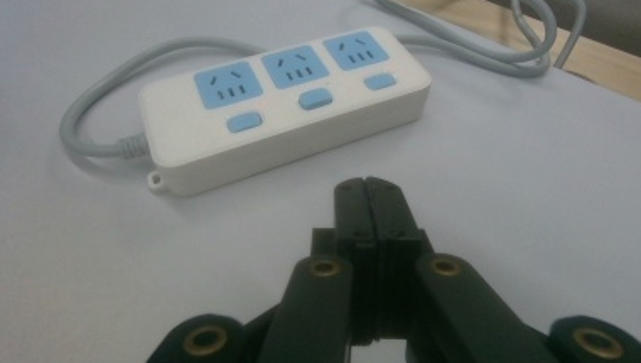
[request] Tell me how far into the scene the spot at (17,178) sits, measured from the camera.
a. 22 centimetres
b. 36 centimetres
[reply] a
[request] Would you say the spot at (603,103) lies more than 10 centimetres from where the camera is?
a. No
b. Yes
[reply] b
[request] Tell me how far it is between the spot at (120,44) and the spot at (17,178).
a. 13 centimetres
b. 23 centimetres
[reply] a
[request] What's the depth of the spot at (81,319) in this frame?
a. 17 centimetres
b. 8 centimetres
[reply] a
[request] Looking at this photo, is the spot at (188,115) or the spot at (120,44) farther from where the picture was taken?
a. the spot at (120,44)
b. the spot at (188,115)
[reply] a
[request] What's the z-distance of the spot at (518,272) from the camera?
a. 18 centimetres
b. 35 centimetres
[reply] a
